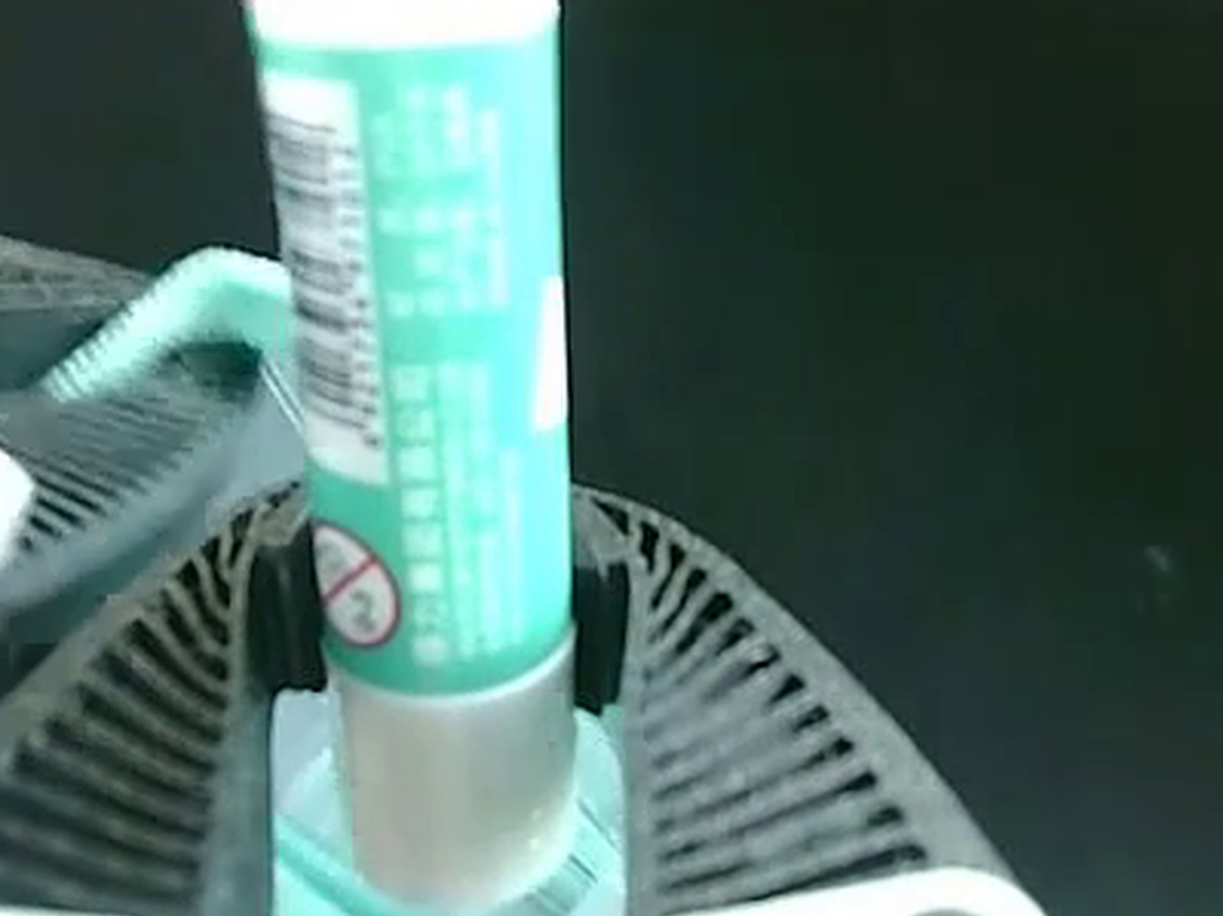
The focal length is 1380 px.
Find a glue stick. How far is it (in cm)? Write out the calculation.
Position in the image: (412, 335)
Edge pixels: (295, 364), (565, 358)
Size in pixels = √((565 − 295)² + (364 − 358)²) = 270 px
Actual size ≈ 2.2 cm
Depth = focal length × actual size ÷ size in pixels = 1380 × 2.2 ÷ 270 = 11.2 cm
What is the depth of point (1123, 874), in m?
0.318
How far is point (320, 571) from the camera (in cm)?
12.2
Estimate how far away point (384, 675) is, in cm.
11.9
